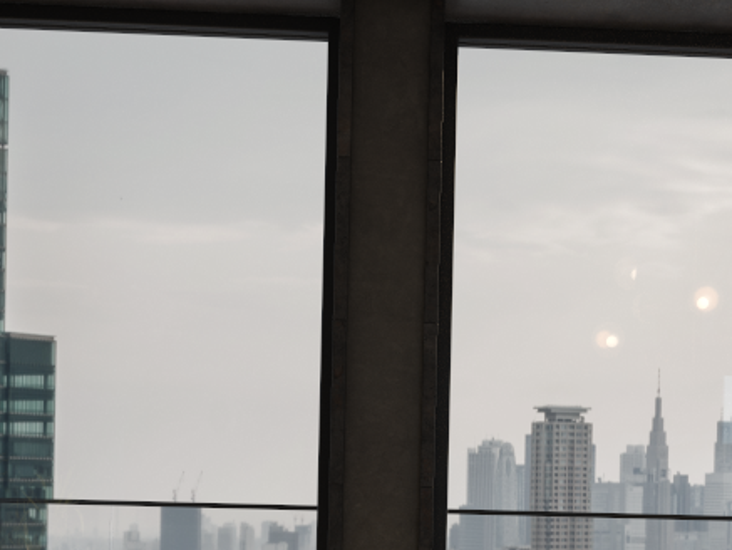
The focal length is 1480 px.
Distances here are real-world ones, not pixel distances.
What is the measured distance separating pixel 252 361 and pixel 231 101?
100 centimetres

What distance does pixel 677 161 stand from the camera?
589cm

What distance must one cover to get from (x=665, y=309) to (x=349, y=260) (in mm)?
1256

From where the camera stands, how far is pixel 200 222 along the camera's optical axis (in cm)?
589

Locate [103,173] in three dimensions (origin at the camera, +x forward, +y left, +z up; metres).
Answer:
(5.94, 1.00, 0.37)

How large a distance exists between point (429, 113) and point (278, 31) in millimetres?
738

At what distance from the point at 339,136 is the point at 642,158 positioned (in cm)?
120

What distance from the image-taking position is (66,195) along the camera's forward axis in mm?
5924

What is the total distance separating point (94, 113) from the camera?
5.98 m

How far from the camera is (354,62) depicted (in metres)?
5.71

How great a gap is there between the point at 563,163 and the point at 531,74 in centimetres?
36

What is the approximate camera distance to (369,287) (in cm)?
555

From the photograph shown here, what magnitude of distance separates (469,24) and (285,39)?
2.34 ft

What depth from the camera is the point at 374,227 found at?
5595 millimetres

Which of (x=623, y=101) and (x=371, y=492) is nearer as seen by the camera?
(x=371, y=492)

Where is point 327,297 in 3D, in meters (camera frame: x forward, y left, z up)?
(5.78, 0.15, -0.09)

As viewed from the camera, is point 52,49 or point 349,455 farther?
point 52,49

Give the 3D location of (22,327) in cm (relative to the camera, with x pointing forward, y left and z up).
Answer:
(584, 131, -21)

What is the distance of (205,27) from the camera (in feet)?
19.7

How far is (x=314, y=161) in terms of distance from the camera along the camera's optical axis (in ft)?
19.4
